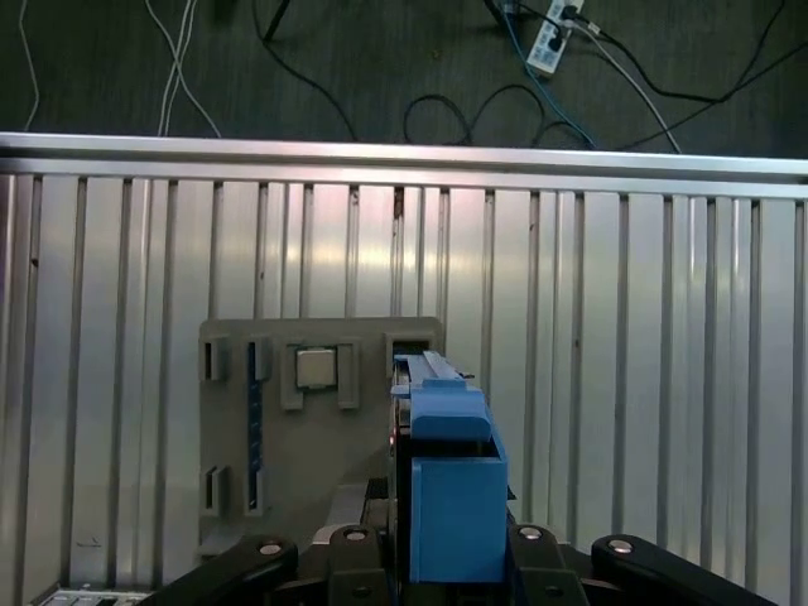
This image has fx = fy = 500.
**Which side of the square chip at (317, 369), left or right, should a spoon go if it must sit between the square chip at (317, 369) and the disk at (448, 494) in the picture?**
Right.

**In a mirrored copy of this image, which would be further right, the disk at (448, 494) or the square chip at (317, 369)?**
The square chip.

